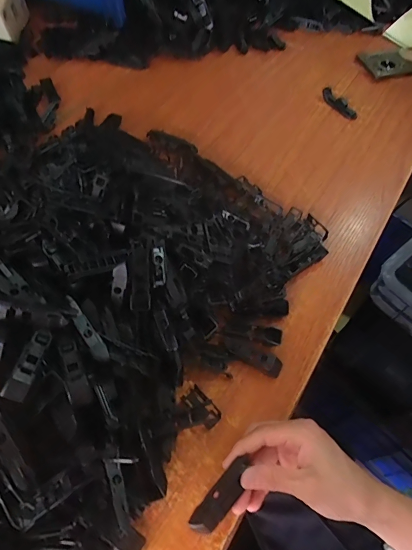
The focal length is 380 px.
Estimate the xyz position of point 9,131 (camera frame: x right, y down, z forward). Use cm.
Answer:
(-27.9, -20.3, 53.5)

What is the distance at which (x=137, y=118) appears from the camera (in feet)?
2.001

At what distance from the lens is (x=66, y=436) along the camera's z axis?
28.4cm

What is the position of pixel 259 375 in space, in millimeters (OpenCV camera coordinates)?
(54, 102, 384)

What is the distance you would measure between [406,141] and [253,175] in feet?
0.820

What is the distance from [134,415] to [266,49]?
2.226 feet

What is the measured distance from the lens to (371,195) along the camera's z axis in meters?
0.505

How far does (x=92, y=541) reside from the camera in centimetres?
29.3

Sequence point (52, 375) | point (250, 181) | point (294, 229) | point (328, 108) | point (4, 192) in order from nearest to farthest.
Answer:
point (52, 375), point (4, 192), point (294, 229), point (250, 181), point (328, 108)

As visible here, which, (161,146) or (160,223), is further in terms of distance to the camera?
(161,146)

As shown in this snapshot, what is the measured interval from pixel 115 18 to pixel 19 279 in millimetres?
571

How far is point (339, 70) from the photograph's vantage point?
657 mm

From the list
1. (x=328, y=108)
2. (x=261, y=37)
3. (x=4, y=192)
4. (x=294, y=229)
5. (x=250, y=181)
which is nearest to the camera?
(x=4, y=192)

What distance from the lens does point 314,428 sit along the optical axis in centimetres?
32.0

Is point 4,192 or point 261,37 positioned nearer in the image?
point 4,192

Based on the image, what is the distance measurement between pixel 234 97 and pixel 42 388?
0.540m

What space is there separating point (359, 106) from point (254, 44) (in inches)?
9.31

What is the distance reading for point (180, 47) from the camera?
661 mm

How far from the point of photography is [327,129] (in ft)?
1.875

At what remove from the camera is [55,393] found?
0.963ft

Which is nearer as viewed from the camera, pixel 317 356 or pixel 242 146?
pixel 317 356

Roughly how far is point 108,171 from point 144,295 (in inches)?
6.92

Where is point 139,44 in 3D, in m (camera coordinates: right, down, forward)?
(-0.118, -0.408, 0.660)
